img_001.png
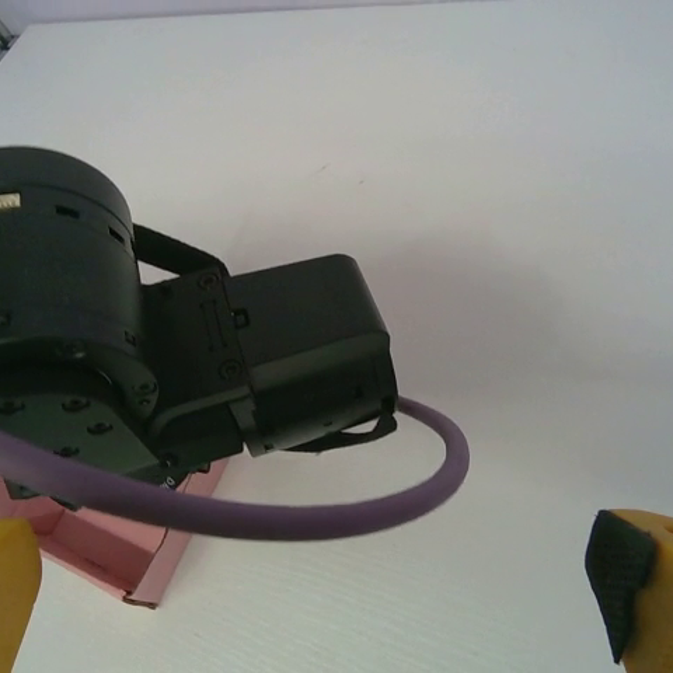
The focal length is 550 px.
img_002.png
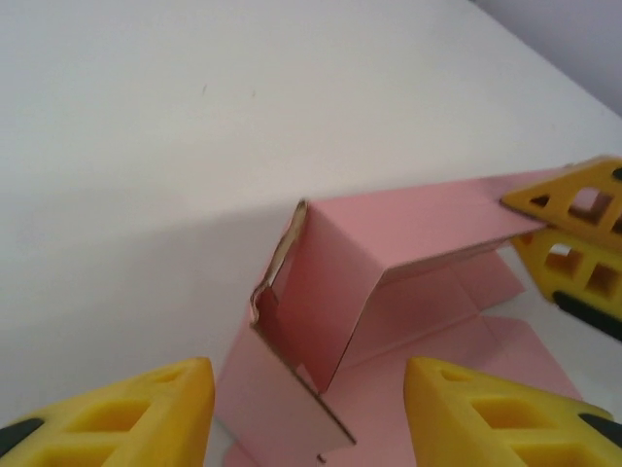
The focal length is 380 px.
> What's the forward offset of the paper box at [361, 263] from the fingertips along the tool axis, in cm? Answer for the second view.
The paper box at [361, 263] is 1.4 cm ahead.
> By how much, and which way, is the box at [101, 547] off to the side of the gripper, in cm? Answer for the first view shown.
Around 14.1 cm left.
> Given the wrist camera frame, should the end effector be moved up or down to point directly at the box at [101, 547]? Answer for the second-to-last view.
Down from the camera's view.
